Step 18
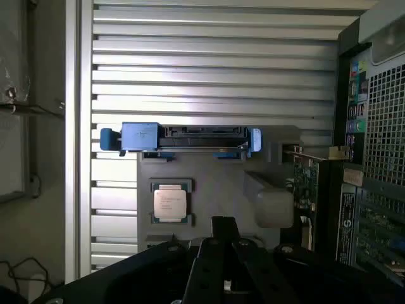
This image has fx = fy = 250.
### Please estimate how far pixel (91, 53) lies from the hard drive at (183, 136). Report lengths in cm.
24.0 centimetres.

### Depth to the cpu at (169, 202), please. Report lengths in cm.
32.2 centimetres.

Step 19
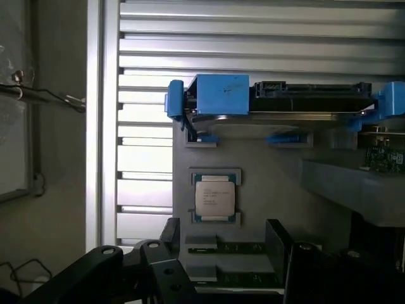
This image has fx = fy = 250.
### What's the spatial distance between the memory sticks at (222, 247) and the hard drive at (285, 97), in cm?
19.3 centimetres.

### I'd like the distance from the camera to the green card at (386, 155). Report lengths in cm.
22.5 centimetres.

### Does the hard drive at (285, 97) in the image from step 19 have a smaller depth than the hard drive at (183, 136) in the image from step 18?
Yes.

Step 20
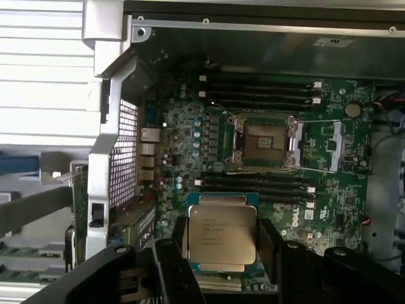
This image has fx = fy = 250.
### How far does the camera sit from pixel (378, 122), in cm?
34.1 centimetres.

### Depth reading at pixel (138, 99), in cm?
30.8 centimetres.

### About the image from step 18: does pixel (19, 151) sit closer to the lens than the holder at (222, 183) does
No.

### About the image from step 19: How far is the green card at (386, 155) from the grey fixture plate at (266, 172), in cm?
11.2 centimetres.

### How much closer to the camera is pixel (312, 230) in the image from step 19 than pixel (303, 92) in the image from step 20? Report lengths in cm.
5.3 centimetres.

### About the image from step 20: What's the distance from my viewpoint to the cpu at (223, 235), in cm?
13.9 centimetres.

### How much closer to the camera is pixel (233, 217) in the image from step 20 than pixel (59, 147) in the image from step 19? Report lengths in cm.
97.8 centimetres.

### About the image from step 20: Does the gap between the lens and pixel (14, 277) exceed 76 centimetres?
No.

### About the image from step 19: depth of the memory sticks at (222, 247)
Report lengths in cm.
26.9 centimetres.

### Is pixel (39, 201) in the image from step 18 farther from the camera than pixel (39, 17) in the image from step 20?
Yes.

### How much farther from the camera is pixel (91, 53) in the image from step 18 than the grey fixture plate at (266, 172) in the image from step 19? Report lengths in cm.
5.8 centimetres.

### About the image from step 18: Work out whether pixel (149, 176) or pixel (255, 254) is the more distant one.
Pixel (149, 176).

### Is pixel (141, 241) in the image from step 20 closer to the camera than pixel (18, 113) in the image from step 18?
Yes.

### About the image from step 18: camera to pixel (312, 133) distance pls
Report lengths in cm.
33.6 centimetres.

